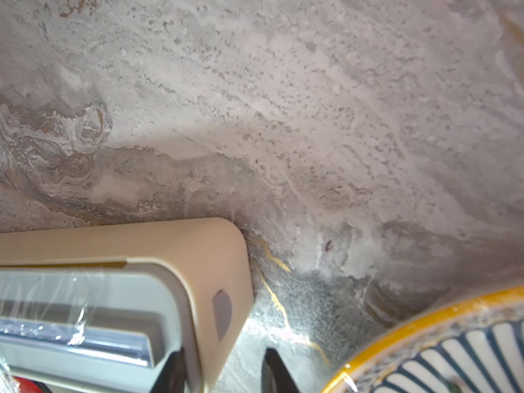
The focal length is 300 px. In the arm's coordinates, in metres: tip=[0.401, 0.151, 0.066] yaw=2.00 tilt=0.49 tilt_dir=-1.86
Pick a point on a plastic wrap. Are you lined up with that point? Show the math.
Plastic wrap: pixel (508, 380)
Where the gripper would land: (265, 290)
Error right in the image ~ 0.091 m
Error up in the image ~ -0.011 m
Image right, in the arm's axes = (cos(yaw), sin(yaw)) = (cos(2.00), sin(2.00)) = (-0.416, 0.909)
Image up, in the arm's axes = (-sin(yaw), cos(yaw)) = (-0.909, -0.416)
Move = error right * image right + error up * image up = 0.091 * (-0.416, 0.909) + (-0.011) * (-0.909, -0.416) = (-0.028, 0.087) m
Goal = tip + move = (0.401, 0.151) + (-0.028, 0.087) = (0.373, 0.238) m
Distance to move = sqrt((-0.028)**2 + 0.087**2) = 0.091 m
Lined up (within 0.02 m)? 0.091 >= 0.02, so no
